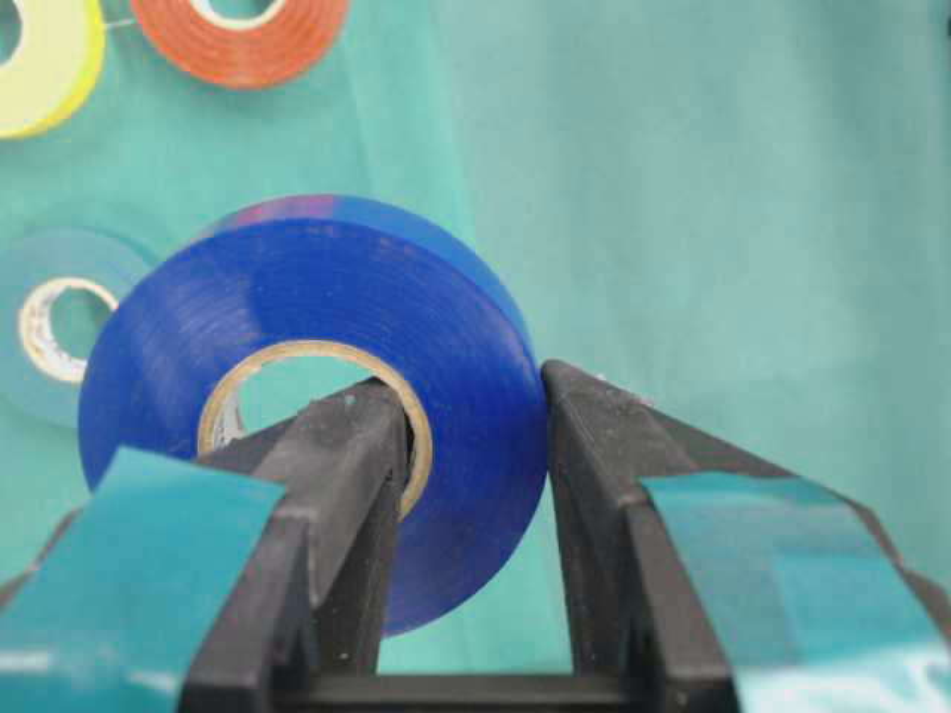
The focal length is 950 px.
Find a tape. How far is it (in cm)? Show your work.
Pixel: (256, 52)
Endpoints: (153, 44), (330, 44)
Span in pixels = 330 - 153 = 177 px
Real span ≈ 6.1 cm
Depth = focal length · real span / span in pixels = 950 · 6.1 / 177 = 32.7 cm
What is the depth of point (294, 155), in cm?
35.4
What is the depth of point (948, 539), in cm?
40.2
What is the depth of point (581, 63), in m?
0.36
